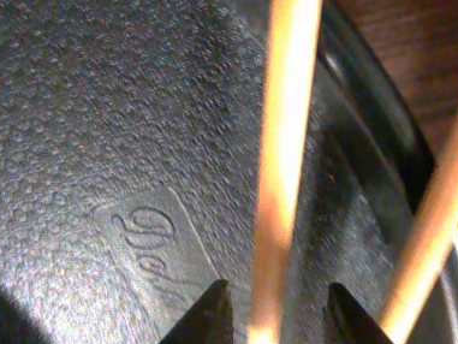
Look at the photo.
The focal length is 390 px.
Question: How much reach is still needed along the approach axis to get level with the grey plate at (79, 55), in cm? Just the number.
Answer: 2

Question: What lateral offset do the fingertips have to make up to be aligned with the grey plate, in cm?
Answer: 5 to the left

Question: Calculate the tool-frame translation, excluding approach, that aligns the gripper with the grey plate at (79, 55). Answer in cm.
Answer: 5 to the left, 5 up

